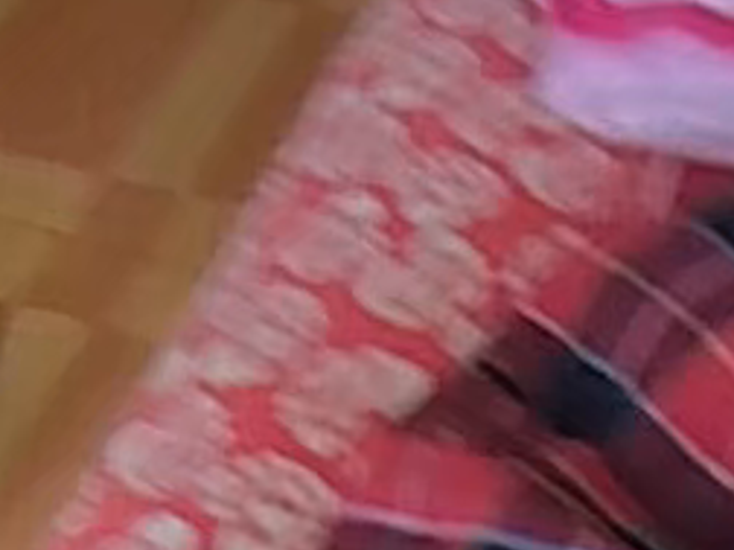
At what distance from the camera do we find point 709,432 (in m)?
0.993

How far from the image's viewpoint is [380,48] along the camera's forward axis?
1375 millimetres

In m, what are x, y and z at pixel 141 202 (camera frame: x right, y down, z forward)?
(-0.213, -0.069, 1.811)

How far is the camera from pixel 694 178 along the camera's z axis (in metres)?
1.249

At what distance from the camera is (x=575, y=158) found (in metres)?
1.243

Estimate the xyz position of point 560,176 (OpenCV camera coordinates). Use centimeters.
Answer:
(12.0, -6.2, 122.1)

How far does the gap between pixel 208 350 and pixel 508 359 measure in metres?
0.181

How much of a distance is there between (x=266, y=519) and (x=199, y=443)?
0.240ft

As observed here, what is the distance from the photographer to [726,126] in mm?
1226

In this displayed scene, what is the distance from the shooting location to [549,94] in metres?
1.272

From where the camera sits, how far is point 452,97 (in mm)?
1294

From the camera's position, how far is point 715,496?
989 millimetres

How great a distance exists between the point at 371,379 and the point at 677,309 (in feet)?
0.569

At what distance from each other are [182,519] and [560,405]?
0.209 m

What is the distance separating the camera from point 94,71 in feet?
6.375

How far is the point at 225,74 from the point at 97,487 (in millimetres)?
968

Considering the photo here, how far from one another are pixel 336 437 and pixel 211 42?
1030 mm

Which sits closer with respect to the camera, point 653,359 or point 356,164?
point 653,359

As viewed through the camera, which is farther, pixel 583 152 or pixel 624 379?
pixel 583 152

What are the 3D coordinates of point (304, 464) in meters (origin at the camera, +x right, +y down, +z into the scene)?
(-0.034, 0.103, 1.042)

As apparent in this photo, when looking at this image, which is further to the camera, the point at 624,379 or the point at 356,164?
the point at 356,164
